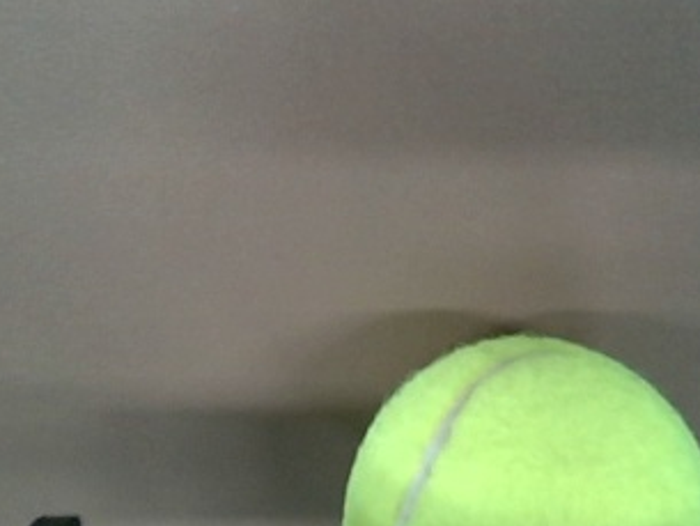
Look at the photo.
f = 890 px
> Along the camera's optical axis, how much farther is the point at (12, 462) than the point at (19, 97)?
around 3.0cm
